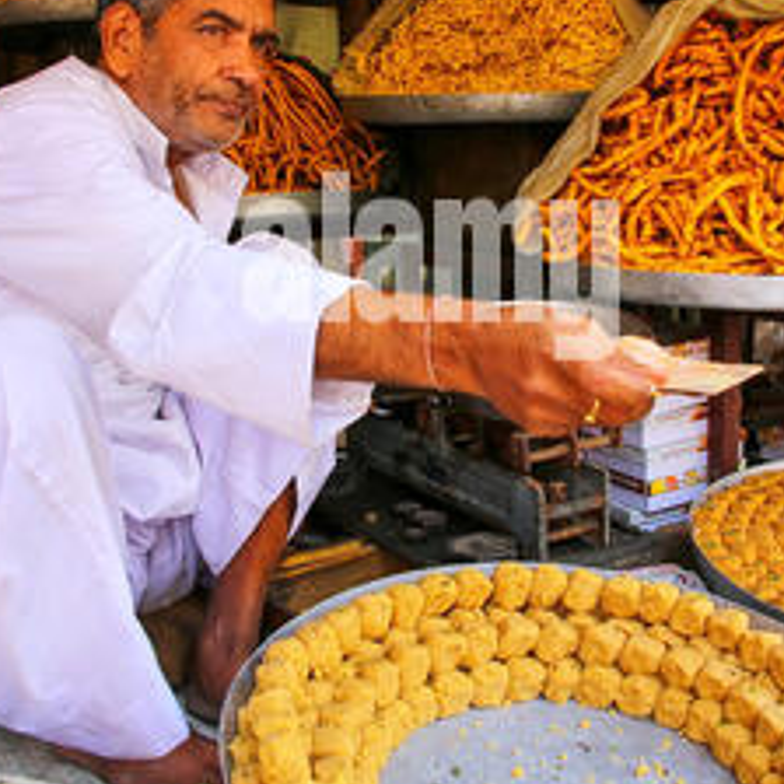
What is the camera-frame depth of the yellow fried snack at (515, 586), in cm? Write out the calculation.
Edges: (512, 562), (512, 611)
Actual span across the view ≈ 7.5 cm
Span in pixels = 611 − 562 = 49 px
Focal length ≈ 1130 px
Distance = focal length × actual span / span in pixels = 1130 × 7.5 / 49 = 173.0 cm
